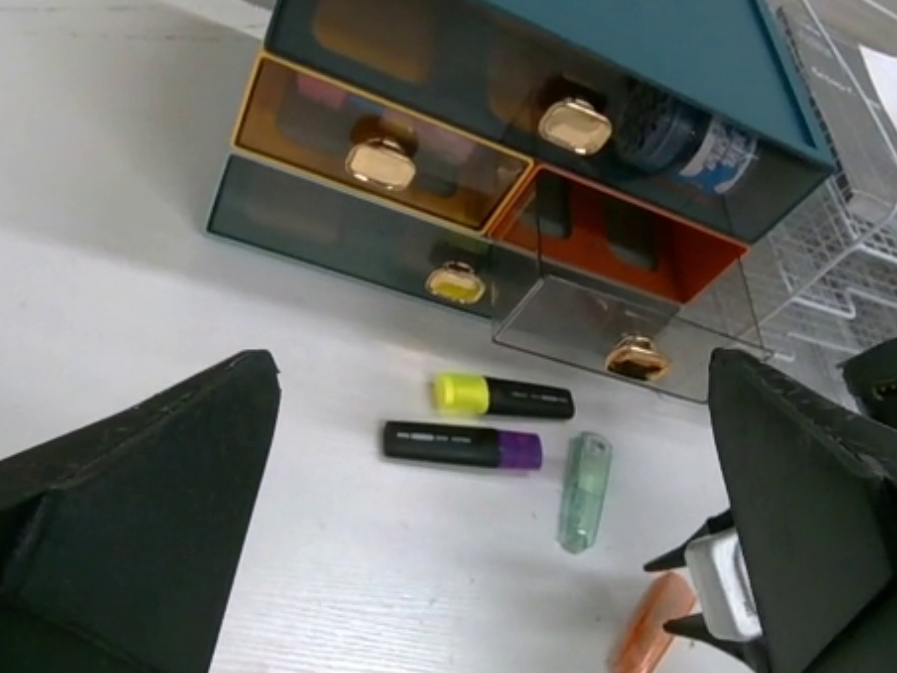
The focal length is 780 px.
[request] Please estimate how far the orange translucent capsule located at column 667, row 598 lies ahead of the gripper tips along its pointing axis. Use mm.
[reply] 70 mm
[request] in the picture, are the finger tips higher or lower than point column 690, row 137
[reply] Lower
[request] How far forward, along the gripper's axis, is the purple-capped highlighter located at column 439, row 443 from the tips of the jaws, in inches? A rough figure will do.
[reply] 6 in
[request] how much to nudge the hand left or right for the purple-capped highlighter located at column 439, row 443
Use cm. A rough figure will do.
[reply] 4 cm to the left
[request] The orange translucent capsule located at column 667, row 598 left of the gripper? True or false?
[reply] False
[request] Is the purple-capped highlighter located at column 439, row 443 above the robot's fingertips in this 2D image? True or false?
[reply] False
